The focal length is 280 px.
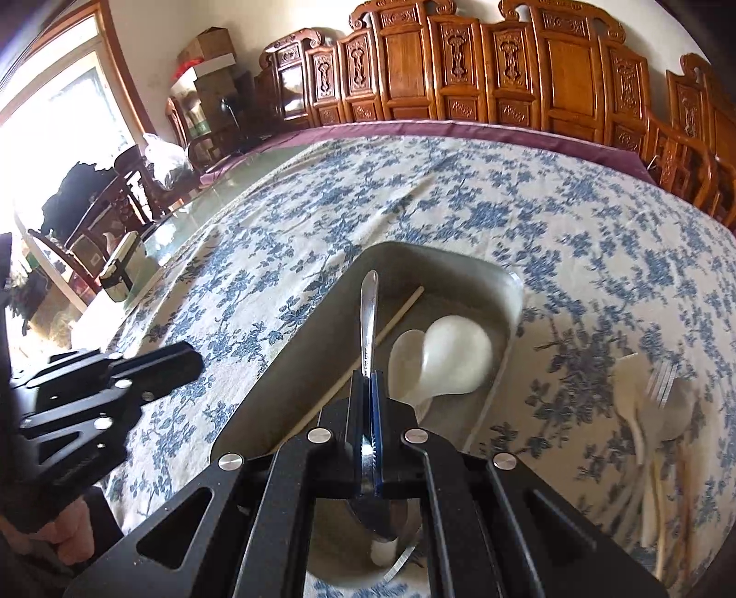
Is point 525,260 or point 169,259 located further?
point 169,259

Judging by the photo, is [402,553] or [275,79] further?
[275,79]

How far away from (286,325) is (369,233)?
0.142 m

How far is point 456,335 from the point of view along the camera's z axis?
17.4 cm

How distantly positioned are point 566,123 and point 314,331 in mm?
1175

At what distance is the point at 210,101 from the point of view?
1206 mm

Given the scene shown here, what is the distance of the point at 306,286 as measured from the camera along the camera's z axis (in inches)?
11.13

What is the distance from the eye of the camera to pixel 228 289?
31.9 centimetres

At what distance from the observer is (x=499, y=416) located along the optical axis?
0.163m

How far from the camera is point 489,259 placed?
253mm

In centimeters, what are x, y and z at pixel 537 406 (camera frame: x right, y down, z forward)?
(11.6, 6.5, 16.0)

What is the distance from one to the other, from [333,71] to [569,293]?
1.511 meters

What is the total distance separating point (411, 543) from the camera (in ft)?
0.397

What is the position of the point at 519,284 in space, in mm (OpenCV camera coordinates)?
(96, -17, 159)

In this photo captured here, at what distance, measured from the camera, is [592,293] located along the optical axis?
0.655 feet

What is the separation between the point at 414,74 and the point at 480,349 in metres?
1.277

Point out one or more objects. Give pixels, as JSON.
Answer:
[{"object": "metal spoon", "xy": [368, 318]}]

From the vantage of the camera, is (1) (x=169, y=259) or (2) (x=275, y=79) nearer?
(1) (x=169, y=259)
